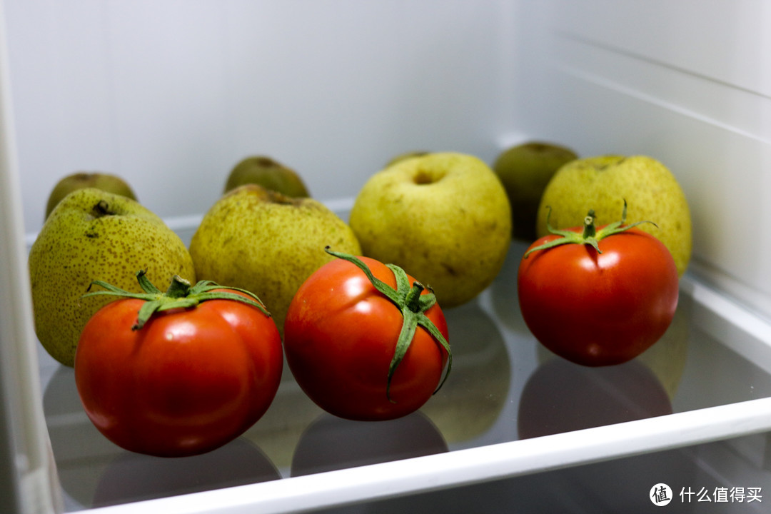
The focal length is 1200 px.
How much distance separates the camera from the green pear at pixel (92, 258)? No need to be exact.
about 0.49 m
Does the gap between the lens and the ripe tomato at pixel (178, 374) exceed 0.66 m?
no
Tell me the distance from the viewpoint to the green tomato calyx at pixel (173, 296). No need to be exact.
about 0.44 m
Camera distance of the surface at (322, 314)? No need to be exact.
about 0.45 m
What distance is there between the ripe tomato at pixel (178, 374) and the green tomato calyx at pixel (173, 296)? No need to be exact.
about 0.03 m
How much is the distance from the green pear at pixel (92, 258) to the surface at (322, 314)? No need to be exact.
about 0.10 m
